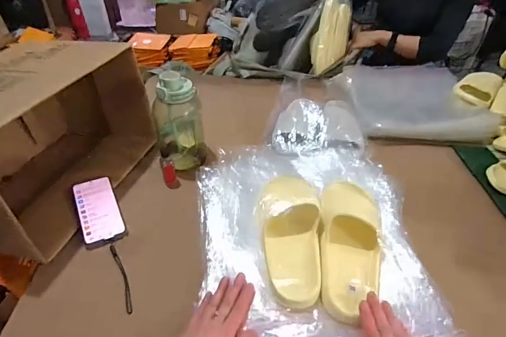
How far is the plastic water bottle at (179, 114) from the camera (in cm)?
75.2
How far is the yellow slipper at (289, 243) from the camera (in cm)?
57.2
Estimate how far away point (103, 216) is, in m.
0.67
